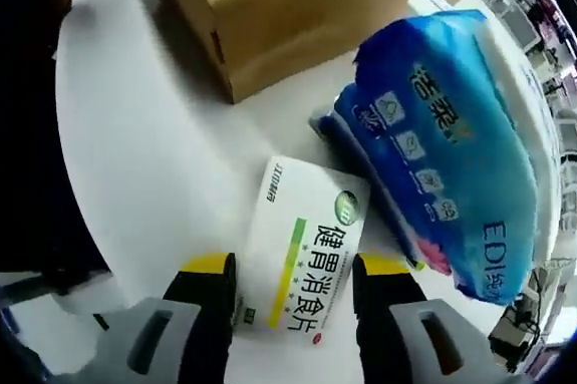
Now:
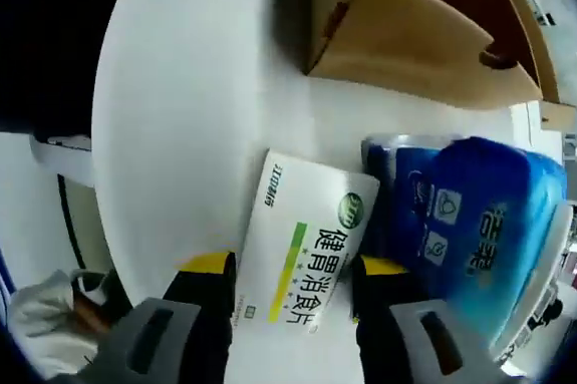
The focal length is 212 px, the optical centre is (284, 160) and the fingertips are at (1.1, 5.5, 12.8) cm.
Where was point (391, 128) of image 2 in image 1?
[328, 97]
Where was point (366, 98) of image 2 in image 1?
[292, 89]
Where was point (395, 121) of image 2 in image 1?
[329, 89]
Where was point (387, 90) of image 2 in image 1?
[308, 70]
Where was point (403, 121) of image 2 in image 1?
[336, 84]
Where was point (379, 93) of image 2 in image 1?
[303, 76]
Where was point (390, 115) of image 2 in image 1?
[320, 88]
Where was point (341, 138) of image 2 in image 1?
[295, 135]
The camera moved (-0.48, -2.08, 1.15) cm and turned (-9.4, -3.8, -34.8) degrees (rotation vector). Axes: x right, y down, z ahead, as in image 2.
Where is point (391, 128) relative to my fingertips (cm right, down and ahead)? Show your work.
Same point in image 1: (328, 97)
Lens distortion: large, but it has little effect on this depth
Without the rotation = (328, 97) rotated by (9.4, 3.8, 34.8) degrees = (386, 102)
Parallax in y = 102 - 128 = -26 px
Pixels from centre = 102 - 160 = -58 px
Depth = (focal length * move down - pixels from centre * move ahead) / parallax = (212 * (-2.08) - (-58) * 1.15) / (-26) = (-440.96 - (-66.7)) / (-26) = -374.26 / (-26) = 14.4 cm
Right of the camera: about 8.1 cm
Down from the camera: about -2.4 cm
From the fingertips = (right, down, depth) - fingertips = (8.1, -2.4, 14.4) - (1.1, 5.5, 12.8) = (7.0, -7.9, 1.6) cm
Between the fingers? no
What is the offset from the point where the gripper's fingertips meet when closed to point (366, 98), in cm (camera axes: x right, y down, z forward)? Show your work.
Same point in image 1: (292, 89)
Lens distortion: small
Without the rotation = (292, 89) rotated by (9.4, 3.8, 34.8) degrees = (359, 72)
Parallax in y = 72 - 98 = -26 px
Pixels from centre = 72 - 160 = -88 px
Depth = (focal length * move down - pixels from centre * move ahead) / parallax = (212 * (-2.08) - (-88) * 1.15) / (-26) = (-440.96 - (-101.2)) / (-26) = -339.76 / (-26) = 13.1 cm
Right of the camera: about 5.5 cm
Down from the camera: about -4.2 cm
From the fingertips = (right, down, depth) - fingertips = (5.5, -4.2, 13.1) - (1.1, 5.5, 12.8) = (4.4, -9.7, 0.3) cm
Between the fingers? no
